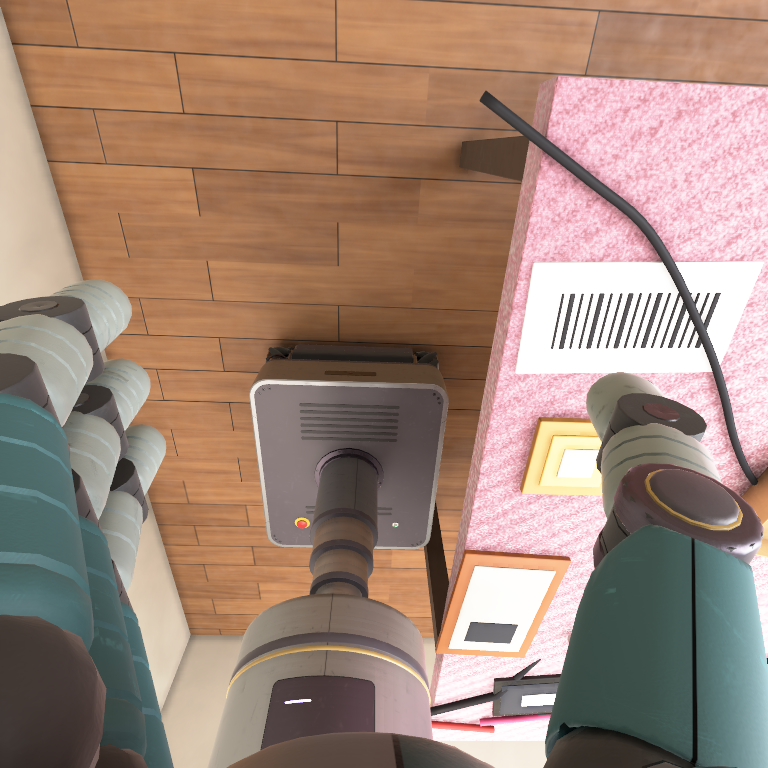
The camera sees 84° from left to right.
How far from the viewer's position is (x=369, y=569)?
3.239ft

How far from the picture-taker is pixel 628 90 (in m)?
0.398

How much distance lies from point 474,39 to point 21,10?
1.028m

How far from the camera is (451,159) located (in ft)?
3.628

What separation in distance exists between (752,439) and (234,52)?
128.4cm

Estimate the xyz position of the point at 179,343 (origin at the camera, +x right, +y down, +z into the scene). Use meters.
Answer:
(-0.651, -0.129, 1.349)

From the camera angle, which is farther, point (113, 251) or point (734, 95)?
point (113, 251)

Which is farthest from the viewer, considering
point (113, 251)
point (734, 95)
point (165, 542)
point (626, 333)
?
point (165, 542)

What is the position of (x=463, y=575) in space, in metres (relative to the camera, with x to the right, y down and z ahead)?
(0.135, 0.325, 0.718)

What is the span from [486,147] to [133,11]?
86.2cm

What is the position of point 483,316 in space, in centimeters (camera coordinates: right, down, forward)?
(30.9, -21.0, 131.6)

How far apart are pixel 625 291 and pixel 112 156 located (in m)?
1.248

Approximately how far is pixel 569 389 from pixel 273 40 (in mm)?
1040

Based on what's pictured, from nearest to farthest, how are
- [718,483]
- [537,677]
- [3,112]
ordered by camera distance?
[718,483] < [537,677] < [3,112]

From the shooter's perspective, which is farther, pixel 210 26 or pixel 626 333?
pixel 210 26

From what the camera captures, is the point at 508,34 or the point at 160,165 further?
the point at 160,165

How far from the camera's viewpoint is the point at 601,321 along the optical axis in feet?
1.662

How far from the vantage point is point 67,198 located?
1.141 meters

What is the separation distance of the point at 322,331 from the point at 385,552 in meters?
1.044

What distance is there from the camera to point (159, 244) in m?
1.201

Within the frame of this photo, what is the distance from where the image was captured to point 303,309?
1299mm

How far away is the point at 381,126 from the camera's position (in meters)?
1.068

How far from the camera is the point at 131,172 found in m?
1.112
